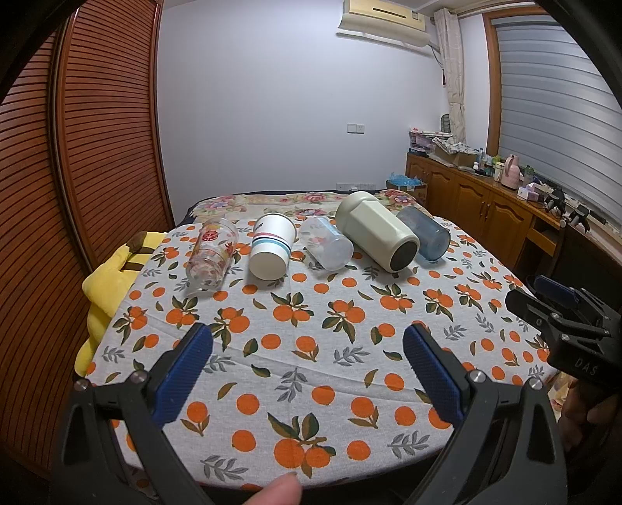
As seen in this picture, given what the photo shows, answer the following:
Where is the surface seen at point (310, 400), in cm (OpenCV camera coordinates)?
(0.1, 12.5, 18.4)

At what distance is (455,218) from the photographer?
5.286 feet

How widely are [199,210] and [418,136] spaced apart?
206.5cm

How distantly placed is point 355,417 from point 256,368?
0.343 feet

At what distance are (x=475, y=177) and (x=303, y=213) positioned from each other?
1.318 meters

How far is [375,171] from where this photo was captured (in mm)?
2283

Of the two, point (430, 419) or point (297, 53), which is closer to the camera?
point (430, 419)

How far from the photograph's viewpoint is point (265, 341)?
24.0 cm

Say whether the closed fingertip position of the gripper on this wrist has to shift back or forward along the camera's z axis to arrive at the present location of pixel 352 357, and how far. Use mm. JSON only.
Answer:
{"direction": "forward", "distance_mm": 94}

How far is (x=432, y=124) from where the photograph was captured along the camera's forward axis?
6.672 ft

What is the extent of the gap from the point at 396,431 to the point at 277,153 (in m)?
2.224

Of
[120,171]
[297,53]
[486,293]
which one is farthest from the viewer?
[297,53]

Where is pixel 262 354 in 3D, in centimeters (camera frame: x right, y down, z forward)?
(-4.7, 9.7, 22.5)

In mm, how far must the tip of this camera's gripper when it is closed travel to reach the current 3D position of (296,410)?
106

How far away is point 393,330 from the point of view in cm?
25.4

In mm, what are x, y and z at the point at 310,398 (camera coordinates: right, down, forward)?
(1, 124, 185)

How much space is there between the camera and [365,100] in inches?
73.02

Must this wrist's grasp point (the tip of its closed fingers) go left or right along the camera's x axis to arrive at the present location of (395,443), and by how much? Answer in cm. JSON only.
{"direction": "right", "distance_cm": 7.1}

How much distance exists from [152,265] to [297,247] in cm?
25.5

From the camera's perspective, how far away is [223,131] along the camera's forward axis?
1.833 meters

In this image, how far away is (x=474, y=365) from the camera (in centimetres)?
20.0

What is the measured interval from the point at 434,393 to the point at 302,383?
152 millimetres

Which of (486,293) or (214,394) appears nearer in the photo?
(214,394)

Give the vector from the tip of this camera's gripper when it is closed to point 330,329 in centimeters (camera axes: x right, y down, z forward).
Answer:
(2.4, 4.4, 12.7)

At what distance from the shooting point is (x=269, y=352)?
8.99 inches

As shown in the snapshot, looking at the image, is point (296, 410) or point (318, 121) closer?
point (296, 410)

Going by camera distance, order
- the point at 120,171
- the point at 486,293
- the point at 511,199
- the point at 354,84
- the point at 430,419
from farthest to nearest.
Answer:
the point at 354,84
the point at 511,199
the point at 120,171
the point at 486,293
the point at 430,419
